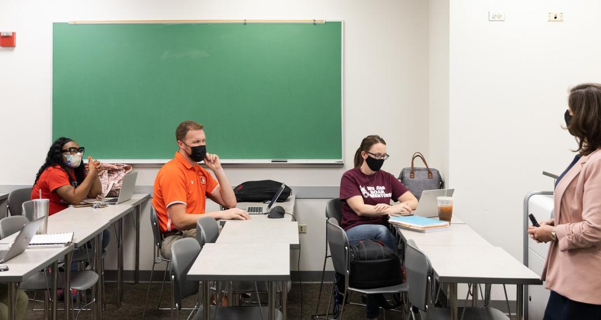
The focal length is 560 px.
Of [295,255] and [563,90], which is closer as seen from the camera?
[563,90]

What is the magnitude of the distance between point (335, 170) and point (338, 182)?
0.34 ft

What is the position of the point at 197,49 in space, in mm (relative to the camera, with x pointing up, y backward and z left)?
(957, -4933, 889)

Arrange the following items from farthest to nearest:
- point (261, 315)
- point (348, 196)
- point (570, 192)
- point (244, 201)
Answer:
point (244, 201), point (348, 196), point (261, 315), point (570, 192)

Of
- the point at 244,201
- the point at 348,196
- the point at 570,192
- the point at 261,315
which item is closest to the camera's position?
the point at 570,192

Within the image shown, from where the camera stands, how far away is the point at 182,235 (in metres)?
3.70

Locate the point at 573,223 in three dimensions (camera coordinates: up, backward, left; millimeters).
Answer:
(-243, -2087, -1040)

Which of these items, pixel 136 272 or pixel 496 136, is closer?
pixel 496 136

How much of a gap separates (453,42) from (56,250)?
2.98m

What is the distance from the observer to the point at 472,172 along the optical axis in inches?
162

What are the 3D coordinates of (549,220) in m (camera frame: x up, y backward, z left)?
(-0.26, -2.36, -1.07)

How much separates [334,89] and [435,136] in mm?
961

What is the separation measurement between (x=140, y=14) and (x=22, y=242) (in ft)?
9.32

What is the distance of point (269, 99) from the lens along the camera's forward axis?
492 centimetres

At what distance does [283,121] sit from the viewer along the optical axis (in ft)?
16.2

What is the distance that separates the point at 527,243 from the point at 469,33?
1728mm

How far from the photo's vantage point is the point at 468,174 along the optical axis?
13.5 ft

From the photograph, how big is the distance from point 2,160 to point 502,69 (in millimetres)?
4257

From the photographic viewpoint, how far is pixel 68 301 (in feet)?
10.6

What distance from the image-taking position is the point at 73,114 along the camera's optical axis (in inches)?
195

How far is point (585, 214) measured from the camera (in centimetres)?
204

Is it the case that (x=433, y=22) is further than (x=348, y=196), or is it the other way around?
(x=433, y=22)

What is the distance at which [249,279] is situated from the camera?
7.75 feet
